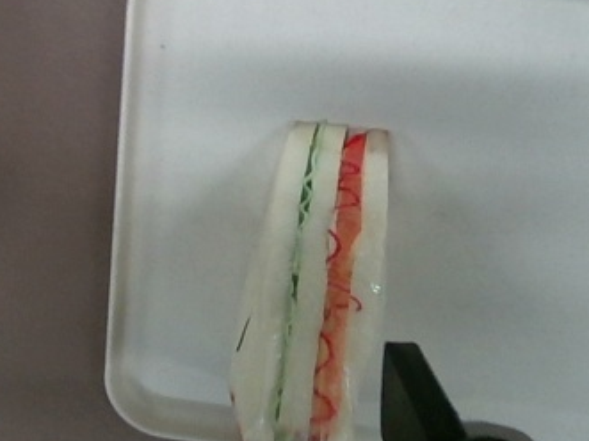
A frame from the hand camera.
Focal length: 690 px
The straight-line distance between the gripper tips and the sandwich at (317, 280) is 139 millimeters.
In the gripper's frame, the cream tray at (588, 120) sits relative to its pointing line, up or down, at 29 millimeters up.
In this image, the cream tray at (588, 120) sits on the gripper's right.
